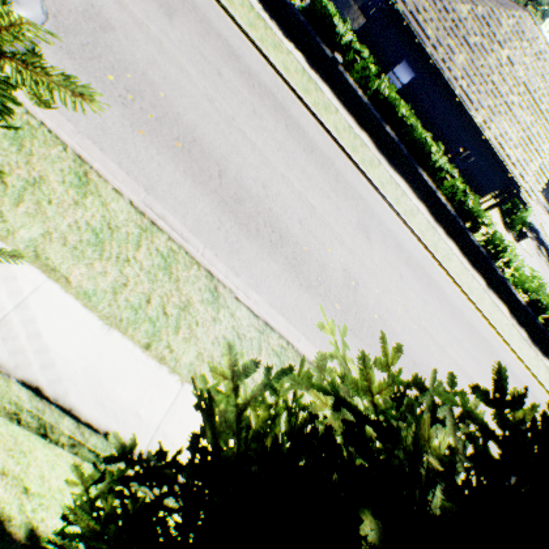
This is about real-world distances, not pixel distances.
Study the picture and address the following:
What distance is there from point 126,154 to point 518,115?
19439mm

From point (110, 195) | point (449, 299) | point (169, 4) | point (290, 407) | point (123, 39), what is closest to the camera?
point (290, 407)

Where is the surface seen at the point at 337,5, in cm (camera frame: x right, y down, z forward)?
(387, -1631, 2442)

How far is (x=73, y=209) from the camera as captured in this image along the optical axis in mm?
6345

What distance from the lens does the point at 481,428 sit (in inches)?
75.1

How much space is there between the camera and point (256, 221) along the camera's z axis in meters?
9.32

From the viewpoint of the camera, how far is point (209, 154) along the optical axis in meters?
9.24

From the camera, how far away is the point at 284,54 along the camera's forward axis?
14.6 meters

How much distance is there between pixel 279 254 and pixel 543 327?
18458mm

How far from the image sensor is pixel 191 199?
8.24 m

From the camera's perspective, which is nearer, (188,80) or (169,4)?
(188,80)

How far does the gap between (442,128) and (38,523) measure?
66.9ft

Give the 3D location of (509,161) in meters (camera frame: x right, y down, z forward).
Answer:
(11.47, -5.54, 19.00)

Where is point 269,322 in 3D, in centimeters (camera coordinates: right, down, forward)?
(-5, 89, 802)

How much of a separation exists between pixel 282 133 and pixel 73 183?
6.91 m

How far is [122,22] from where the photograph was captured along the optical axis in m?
9.22

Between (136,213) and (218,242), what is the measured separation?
1.68 metres

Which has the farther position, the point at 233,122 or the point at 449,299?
the point at 449,299

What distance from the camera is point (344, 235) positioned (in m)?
11.8

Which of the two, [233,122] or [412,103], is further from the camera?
[412,103]

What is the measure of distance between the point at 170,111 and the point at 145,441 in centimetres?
650

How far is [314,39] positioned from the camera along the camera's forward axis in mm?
15826

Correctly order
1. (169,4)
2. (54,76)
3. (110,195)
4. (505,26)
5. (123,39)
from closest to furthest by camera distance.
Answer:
(54,76), (110,195), (123,39), (169,4), (505,26)
